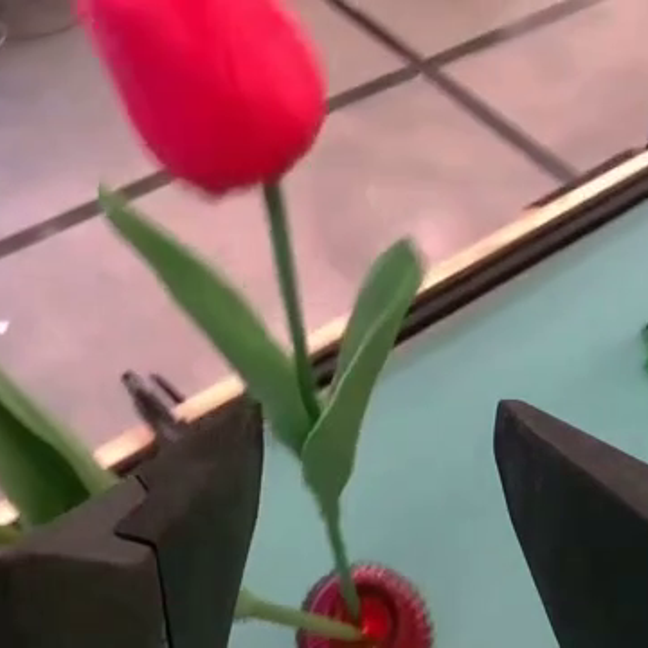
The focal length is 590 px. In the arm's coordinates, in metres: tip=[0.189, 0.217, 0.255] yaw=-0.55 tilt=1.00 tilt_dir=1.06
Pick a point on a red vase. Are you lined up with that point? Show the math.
Red vase: at (395, 614)
Where the gripper would land if lowered vertically: (388, 614)
Offset right in the picture ≈ 0.003 m
Offset up in the picture ≈ 0.001 m
Picture right, in the arm's axes = (cos(yaw), sin(yaw)) = (cos(-0.55), sin(-0.55)) = (0.853, -0.523)
Picture up, in the arm's axes = (-sin(yaw), cos(yaw)) = (0.523, 0.853)
Move = offset right · picture right + offset up · picture up = 0.003 · (0.853, -0.523) + 0.001 · (0.523, 0.853) = (0.003, -0.001) m
Goal = tip + move = (0.189, 0.217) + (0.003, -0.001) = (0.192, 0.216) m
Distance to move = √(0.003² + (-0.001)²) = 0.003 m
Lined up (within 0.02 m)? 0.003 < 0.02, so yes
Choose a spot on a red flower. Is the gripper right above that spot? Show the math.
Red flower: at (211, 63)
Where the gripper would land if lowered vertically: (388, 614)
Offset right in the picture ≈ -0.025 m
Offset up in the picture ≈ 0.040 m
Picture right, in the arm's axes = (cos(yaw), sin(yaw)) = (cos(-0.55), sin(-0.55)) = (0.853, -0.523)
Picture up, in the arm's axes = (-sin(yaw), cos(yaw)) = (0.523, 0.853)
Move = offset right · picture right + offset up · picture up = -0.025 · (0.853, -0.523) + 0.040 · (0.523, 0.853) = (0.000, 0.047) m
Goal = tip + move = (0.189, 0.217) + (0.000, 0.047) = (0.189, 0.264) m
Distance to move = √(0.000² + 0.047²) = 0.047 m
Lined up (within 0.02 m)? 0.047 ≥ 0.02, so no
